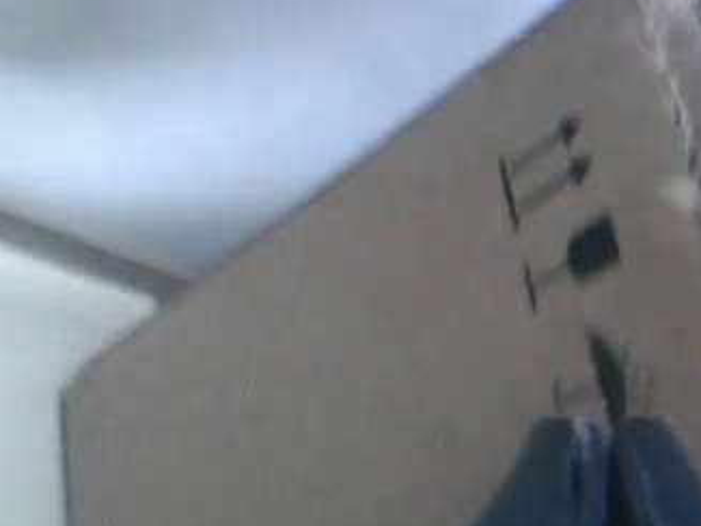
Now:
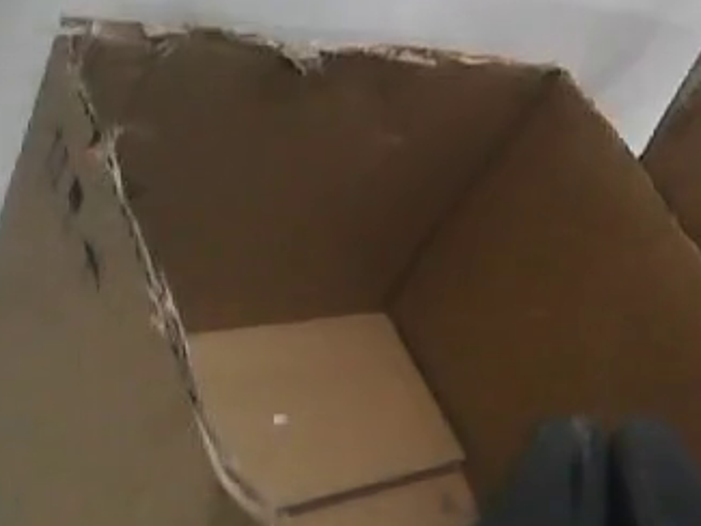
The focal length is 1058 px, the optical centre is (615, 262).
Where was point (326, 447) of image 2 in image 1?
out of view
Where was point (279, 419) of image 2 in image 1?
out of view
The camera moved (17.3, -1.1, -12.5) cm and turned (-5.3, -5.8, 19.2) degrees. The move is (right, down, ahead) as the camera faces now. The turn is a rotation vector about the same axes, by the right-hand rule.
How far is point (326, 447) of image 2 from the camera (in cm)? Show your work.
Match in image 1: out of view, so can't triangulate
Depth by eye ≈ 49.2 cm
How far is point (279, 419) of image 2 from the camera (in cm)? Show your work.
Match in image 1: out of view, so can't triangulate
Depth by eye ≈ 49.0 cm
